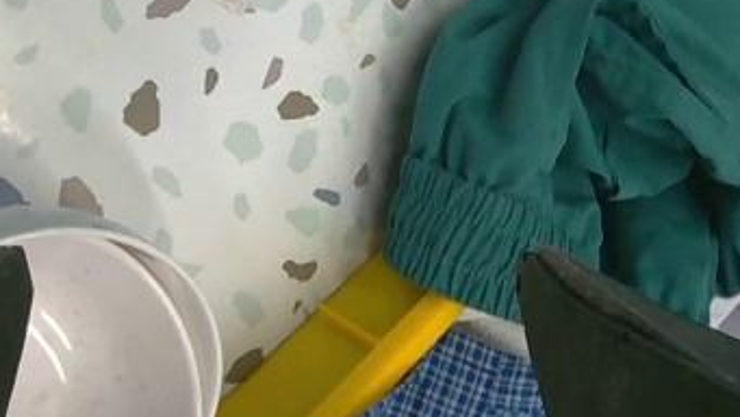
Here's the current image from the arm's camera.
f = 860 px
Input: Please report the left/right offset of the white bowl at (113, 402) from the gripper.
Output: About 5.3 cm to the left.
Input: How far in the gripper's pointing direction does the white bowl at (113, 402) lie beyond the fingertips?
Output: 3.7 cm ahead.
